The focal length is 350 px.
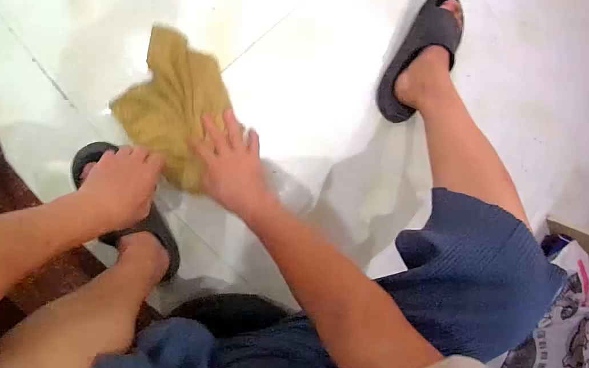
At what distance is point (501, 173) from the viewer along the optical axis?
40.1 cm

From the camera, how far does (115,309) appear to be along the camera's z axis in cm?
33.9

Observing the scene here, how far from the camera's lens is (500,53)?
2.128 feet

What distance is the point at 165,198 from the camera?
0.549 meters

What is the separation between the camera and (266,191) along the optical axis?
1.588 ft

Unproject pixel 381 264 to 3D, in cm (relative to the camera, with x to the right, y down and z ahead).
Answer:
(17.6, 16.1, 67.5)

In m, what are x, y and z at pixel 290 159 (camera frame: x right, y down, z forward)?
(-0.007, -0.042, 0.610)

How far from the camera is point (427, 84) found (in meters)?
0.532

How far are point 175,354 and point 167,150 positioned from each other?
31.2 cm

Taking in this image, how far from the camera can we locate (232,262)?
60.2cm

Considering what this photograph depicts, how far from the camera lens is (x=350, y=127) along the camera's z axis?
0.611 metres

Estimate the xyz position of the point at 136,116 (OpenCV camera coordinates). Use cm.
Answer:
(-24.3, -10.3, 49.5)

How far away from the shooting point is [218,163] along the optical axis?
50.8 cm

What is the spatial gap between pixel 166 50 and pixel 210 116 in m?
0.127
